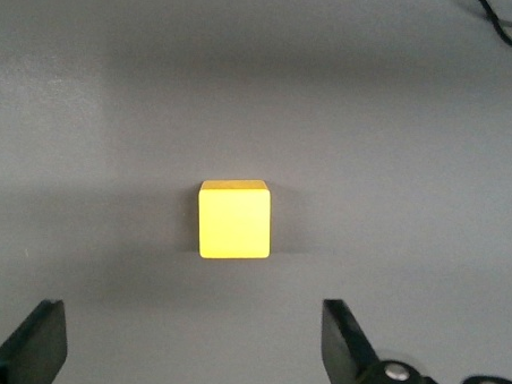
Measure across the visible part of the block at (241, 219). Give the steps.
Actual size ≈ 4.9 cm
Opposite edges: (199, 219), (270, 219)
Apparent size = 270 - 199 = 71 px
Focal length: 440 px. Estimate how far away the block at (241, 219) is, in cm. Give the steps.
Distance = focal length × actual size / apparent size = 440 × 4.9 / 71 = 30.4 cm
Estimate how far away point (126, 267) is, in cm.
36.6
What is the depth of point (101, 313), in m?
0.370
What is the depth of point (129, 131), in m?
0.355
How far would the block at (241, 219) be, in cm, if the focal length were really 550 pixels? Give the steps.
Distance = focal length × actual size / apparent size = 550 × 4.9 / 71 = 38.0 cm
